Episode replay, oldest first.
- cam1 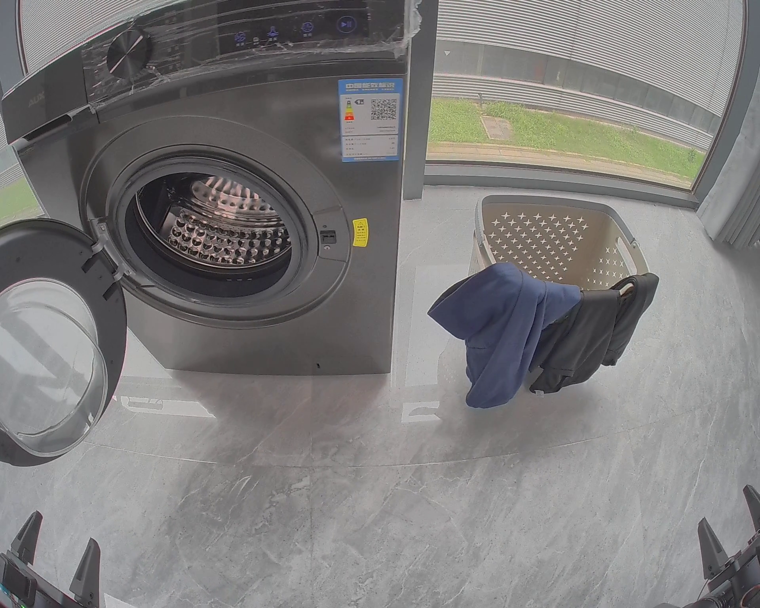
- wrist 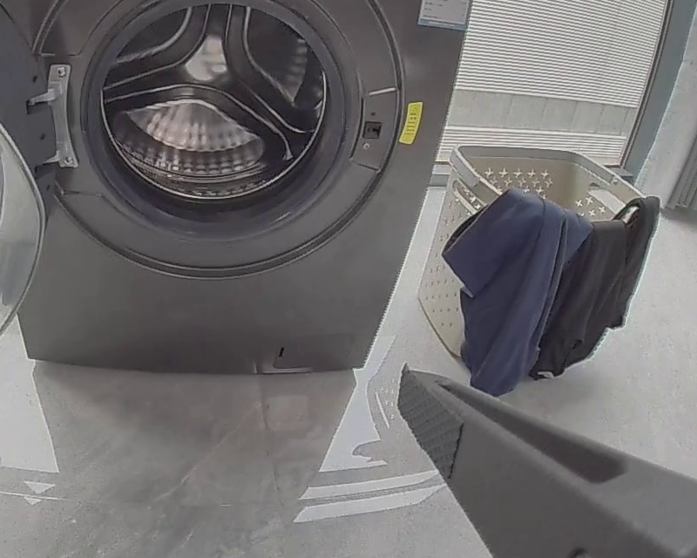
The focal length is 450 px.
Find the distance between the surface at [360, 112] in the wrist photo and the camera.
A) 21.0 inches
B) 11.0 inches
A

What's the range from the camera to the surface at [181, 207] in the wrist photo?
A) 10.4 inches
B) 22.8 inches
B

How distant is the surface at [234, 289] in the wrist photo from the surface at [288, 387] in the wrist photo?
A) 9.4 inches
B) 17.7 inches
A

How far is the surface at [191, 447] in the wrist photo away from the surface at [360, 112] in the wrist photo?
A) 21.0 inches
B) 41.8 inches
A

